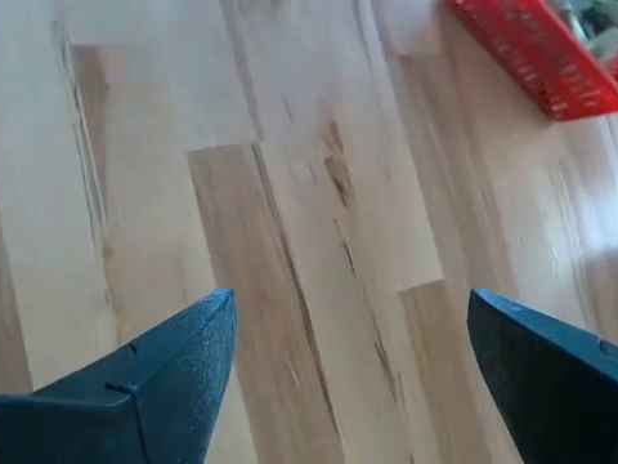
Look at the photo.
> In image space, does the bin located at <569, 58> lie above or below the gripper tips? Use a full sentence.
The bin located at <569, 58> appears above the gripper tips in the image.
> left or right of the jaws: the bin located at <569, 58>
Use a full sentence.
Relative to the end effector, the bin located at <569, 58> falls on the right.
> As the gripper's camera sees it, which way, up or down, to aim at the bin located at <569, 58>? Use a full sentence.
For the jaws to point directly at the bin located at <569, 58>, the camera frame direction is up.
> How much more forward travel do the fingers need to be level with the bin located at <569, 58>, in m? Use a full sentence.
Counting only the direction the gripper points, the bin located at <569, 58> is ahead of the jaw tips by 0.173 m.
